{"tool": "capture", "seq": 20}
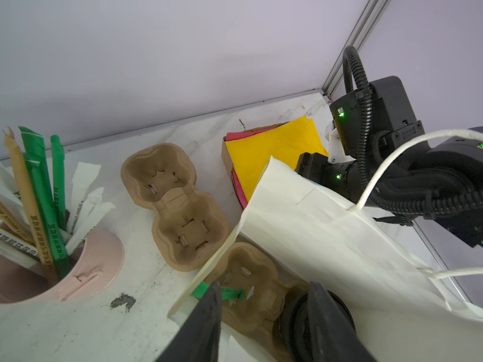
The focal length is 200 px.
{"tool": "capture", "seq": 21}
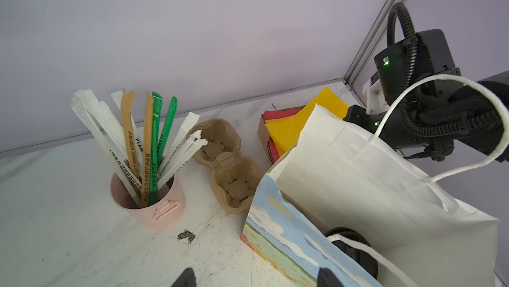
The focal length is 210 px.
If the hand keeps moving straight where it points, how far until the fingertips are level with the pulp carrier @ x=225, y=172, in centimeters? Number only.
31.1
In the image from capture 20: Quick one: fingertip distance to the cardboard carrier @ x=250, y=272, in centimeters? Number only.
28.3
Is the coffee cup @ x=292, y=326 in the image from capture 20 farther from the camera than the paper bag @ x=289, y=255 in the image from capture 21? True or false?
false
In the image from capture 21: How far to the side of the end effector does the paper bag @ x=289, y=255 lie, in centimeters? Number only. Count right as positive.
4.3
